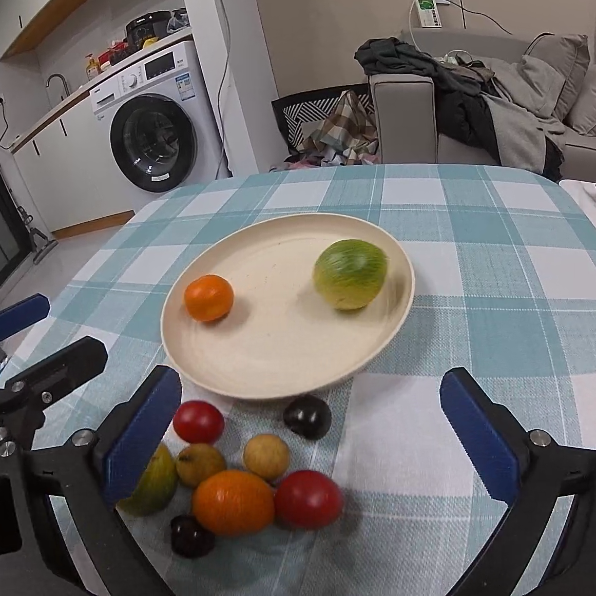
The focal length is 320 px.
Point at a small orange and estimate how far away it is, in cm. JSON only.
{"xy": [209, 298], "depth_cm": 23.3}
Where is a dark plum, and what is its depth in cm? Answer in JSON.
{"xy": [308, 417], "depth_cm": 15.8}
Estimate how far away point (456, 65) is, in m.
0.928
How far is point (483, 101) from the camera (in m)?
0.846
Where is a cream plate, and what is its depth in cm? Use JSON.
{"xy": [245, 365], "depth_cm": 21.2}
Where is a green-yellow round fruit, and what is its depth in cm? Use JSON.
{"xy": [350, 273], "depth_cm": 21.1}
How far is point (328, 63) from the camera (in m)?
1.774
